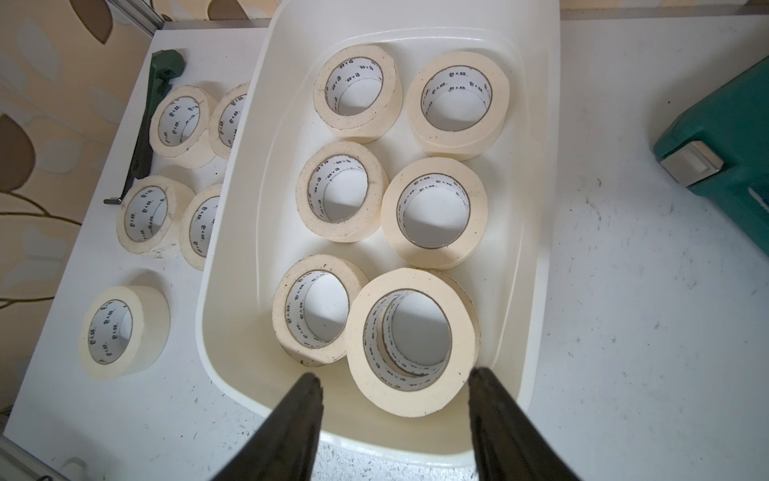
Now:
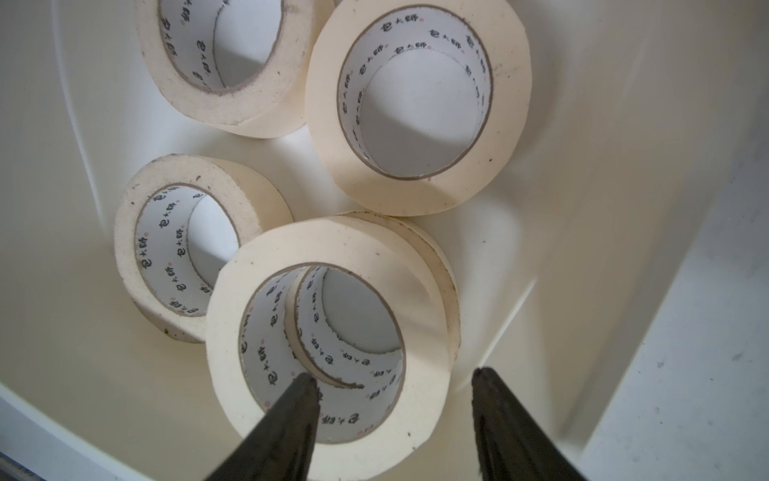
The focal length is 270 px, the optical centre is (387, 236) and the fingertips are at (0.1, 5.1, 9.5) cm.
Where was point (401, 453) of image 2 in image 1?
[457, 386]
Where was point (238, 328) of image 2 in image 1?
[362, 330]
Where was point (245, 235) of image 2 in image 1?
[351, 291]
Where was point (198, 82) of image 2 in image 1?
[324, 219]
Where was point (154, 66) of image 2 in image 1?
[303, 214]
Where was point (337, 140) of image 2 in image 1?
[398, 234]
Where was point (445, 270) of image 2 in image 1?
[464, 291]
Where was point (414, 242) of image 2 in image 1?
[446, 280]
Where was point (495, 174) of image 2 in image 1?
[479, 239]
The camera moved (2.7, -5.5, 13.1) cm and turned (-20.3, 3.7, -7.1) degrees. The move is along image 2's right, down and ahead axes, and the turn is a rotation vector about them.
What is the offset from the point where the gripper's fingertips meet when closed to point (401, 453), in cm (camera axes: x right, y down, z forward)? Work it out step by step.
Same point in image 1: (457, 386)
Lens distortion: small
Without the rotation = (457, 386) rotated by (20.3, -3.7, 7.1) degrees = (420, 282)
Parallax in y = 282 − 453 = -171 px
Pixels from centre = 282 − 236 = 46 px
Depth = (focal length × move down − pixels from centre × move ahead) ÷ parallax = (270 × (-5.5) − 46 × 13.1) ÷ (-171) = (-1485 − 602.6) ÷ (-171) = -2087.6 ÷ (-171) = 12.2 cm
Right of the camera ≈ 0.6 cm
Down from the camera ≈ 9.2 cm
Offset = (right, down, depth) − fingertips = (0.6, 9.2, 12.2) − (0.1, 5.1, 9.5) = (0.5, 4.1, 2.7) cm
Is that point where the fingertips would close? no
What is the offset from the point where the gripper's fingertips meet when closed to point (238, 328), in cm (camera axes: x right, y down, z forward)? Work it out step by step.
Same point in image 1: (362, 330)
Lens distortion: small
Without the rotation = (362, 330) rotated by (20.3, -3.7, 7.1) degrees = (341, 227)
Parallax in x = 341 − 238 = 103 px
Pixels from centre = 341 − 387 = -46 px
Depth = (focal length × move right − pixels from centre × move ahead) ÷ parallax = (270 × 2.7 − (-46) × 13.1) ÷ 103 = (729 − (-602.6)) ÷ 103 = 1331.6 ÷ 103 = 12.9 cm
Right of the camera ≈ -7.2 cm
Down from the camera ≈ 4.1 cm
Offset = (right, down, depth) − fingertips = (-7.2, 4.1, 12.9) − (0.1, 5.1, 9.5) = (-7.3, -1.0, 3.4) cm
Is that point where the fingertips would close? no
